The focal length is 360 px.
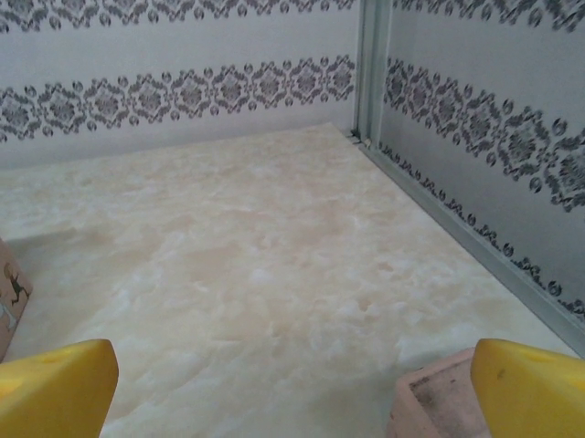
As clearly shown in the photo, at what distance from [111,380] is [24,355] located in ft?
0.723

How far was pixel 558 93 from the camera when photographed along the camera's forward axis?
29.3cm

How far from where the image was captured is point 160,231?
1.215 feet

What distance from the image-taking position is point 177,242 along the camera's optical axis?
13.90 inches

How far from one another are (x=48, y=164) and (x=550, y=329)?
0.618 m

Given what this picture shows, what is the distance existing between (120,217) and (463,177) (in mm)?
396

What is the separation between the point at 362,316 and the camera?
0.883 ft

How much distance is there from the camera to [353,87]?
59.2 cm

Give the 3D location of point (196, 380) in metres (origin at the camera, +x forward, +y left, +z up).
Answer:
(0.232, 0.063, -0.102)

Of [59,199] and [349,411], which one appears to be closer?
[349,411]

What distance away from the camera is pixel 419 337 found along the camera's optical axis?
252 millimetres

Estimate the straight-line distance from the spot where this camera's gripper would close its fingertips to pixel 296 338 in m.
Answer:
0.168

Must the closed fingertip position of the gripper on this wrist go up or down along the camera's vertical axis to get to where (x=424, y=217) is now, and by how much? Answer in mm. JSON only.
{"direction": "up", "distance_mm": 41}

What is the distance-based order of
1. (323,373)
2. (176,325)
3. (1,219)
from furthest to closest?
(1,219) → (176,325) → (323,373)

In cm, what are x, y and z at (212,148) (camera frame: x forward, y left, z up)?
(53.8, 12.0, 11.2)

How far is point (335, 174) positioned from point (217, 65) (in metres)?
0.247

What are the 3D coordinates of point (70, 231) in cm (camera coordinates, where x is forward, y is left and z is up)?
(37.5, 23.3, -0.9)

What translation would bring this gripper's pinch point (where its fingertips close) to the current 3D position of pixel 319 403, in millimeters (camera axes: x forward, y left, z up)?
(122, -15, -74)

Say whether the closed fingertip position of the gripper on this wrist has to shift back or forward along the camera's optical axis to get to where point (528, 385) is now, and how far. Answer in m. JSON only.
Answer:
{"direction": "back", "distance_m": 0.020}

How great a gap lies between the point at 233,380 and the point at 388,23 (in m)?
0.514

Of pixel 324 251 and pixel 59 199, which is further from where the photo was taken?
pixel 59 199

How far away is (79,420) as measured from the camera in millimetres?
79

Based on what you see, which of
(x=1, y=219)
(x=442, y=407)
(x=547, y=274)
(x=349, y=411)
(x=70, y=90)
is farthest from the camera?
(x=70, y=90)

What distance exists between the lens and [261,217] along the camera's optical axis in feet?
1.259

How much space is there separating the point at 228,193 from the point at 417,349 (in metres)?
0.273

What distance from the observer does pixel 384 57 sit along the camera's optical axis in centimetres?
54.2

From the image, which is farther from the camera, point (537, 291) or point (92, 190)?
point (92, 190)
